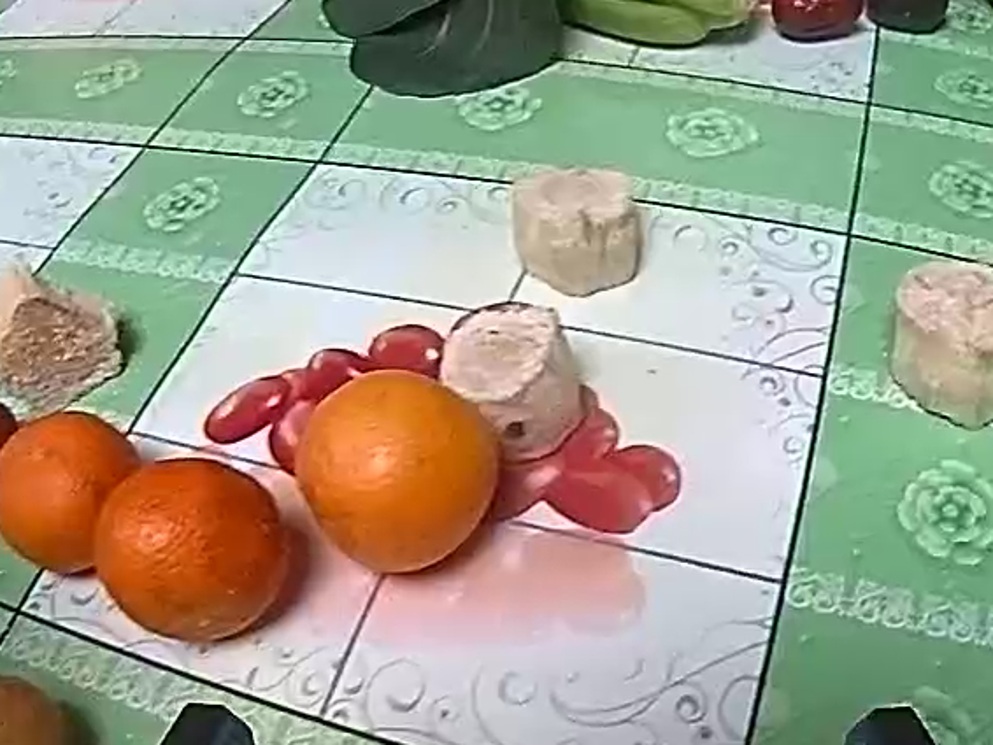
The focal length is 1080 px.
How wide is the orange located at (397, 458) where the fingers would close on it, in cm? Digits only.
3.3
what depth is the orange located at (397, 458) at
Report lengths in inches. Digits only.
6.7
